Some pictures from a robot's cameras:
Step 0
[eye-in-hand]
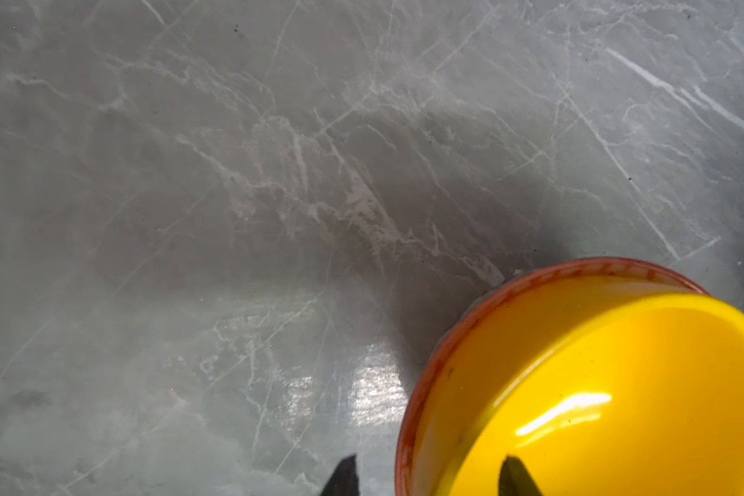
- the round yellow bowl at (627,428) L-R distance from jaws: 6.9 cm to the right
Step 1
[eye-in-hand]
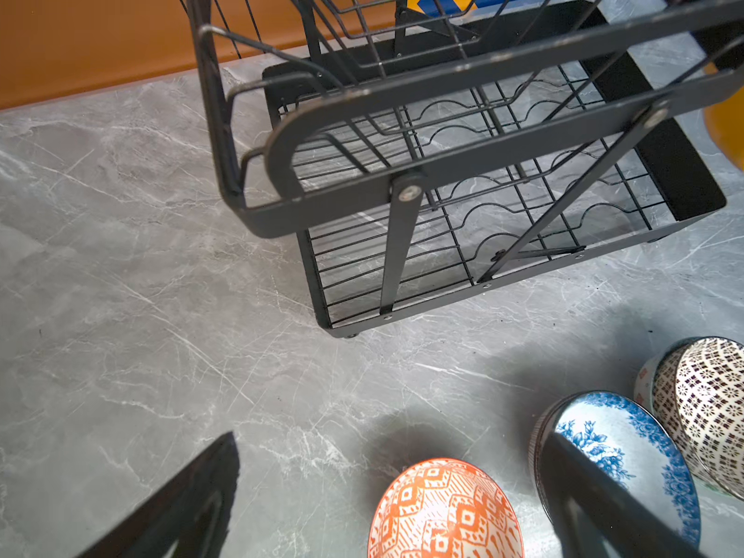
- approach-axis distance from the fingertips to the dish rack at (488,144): 4.4 cm
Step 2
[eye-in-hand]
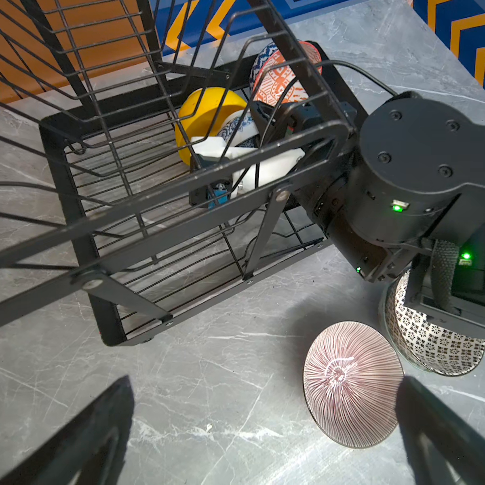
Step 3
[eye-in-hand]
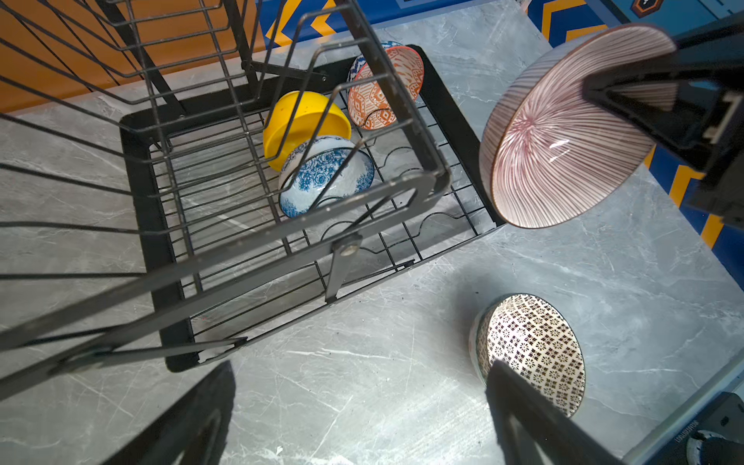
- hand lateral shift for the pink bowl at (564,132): 15.9 cm to the right
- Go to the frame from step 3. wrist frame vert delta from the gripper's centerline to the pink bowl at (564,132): 5.8 cm up
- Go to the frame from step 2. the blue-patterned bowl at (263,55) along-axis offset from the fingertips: 40.0 cm
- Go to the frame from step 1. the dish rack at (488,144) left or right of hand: right
